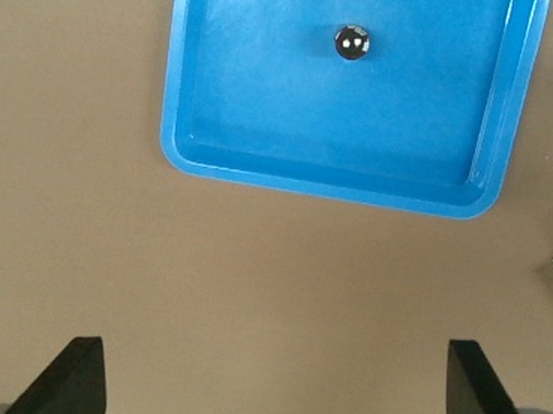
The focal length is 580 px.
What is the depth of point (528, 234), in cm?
61.2
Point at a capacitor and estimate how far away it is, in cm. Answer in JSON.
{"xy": [352, 41], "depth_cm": 50.6}
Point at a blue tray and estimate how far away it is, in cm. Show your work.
Location: (228, 144)
Edge pixels: (171, 24), (528, 84)
Apparent span = sqrt((528 - 171)**2 + (84 - 24)**2) = 362 px
Actual span ~ 33.5 cm
Distance = focal length * actual span / apparent span = 580 * 33.5 / 362 = 53.7 cm
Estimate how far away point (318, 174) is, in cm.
58.0
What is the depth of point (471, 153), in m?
0.587
